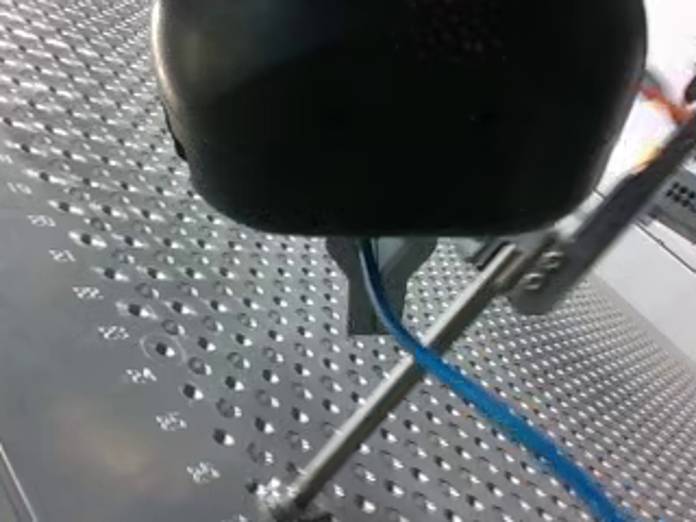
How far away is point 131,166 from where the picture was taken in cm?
33.0

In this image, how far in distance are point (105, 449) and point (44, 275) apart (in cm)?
7.5

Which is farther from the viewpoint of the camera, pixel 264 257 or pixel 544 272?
pixel 264 257

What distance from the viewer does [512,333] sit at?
1.504 feet

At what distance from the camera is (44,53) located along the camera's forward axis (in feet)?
1.229

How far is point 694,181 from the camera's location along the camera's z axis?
0.286m

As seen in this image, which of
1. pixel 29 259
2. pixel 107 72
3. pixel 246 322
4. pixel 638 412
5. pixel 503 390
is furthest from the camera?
pixel 638 412

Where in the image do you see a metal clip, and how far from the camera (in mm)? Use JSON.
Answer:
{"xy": [542, 270], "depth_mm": 165}

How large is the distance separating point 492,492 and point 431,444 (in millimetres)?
33

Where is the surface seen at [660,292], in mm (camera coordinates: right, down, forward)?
(528, 54, 1139)

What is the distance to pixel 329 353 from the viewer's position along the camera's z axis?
0.979 feet

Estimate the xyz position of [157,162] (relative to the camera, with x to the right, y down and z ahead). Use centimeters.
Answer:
(-10.1, -5.3, 35.0)

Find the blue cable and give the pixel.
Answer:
(475, 394)

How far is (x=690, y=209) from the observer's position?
11.21 inches

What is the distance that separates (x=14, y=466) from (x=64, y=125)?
8.02 inches

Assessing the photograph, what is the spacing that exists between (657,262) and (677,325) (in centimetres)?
11.4

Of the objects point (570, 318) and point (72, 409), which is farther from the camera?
point (570, 318)

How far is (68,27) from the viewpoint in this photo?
0.425 meters

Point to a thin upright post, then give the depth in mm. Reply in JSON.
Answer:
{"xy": [381, 403], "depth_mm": 190}

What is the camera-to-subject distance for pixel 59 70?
14.53 inches
